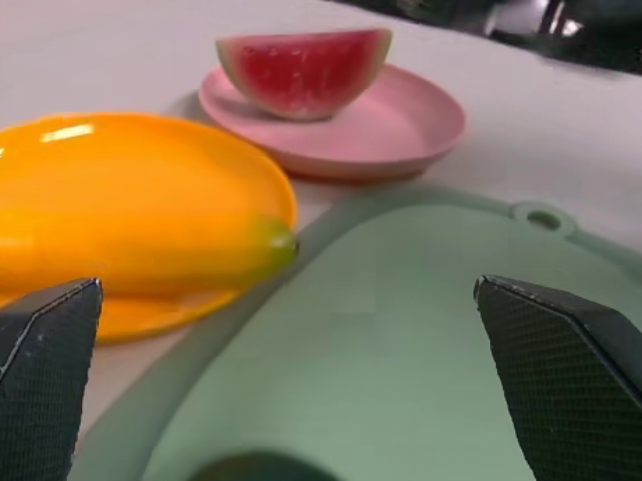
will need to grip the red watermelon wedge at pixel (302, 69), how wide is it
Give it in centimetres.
5.9 cm.
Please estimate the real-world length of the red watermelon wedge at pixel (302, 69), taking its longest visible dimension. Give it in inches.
4.2 in.
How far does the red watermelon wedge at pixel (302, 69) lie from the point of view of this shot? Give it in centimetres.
37.8 cm.
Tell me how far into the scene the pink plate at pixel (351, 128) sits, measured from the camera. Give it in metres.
0.404 m.
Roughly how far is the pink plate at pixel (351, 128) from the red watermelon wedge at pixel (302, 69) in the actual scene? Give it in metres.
0.059 m.
